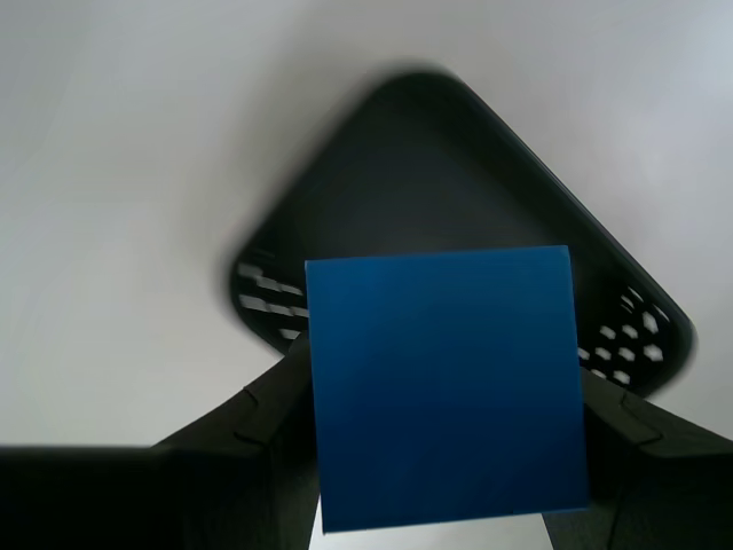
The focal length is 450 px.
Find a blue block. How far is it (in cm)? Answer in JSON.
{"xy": [446, 345], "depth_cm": 6.9}
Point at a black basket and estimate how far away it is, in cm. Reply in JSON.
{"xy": [435, 172], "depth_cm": 23.5}
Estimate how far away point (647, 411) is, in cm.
6.6
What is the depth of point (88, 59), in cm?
21.2
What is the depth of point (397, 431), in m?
0.068
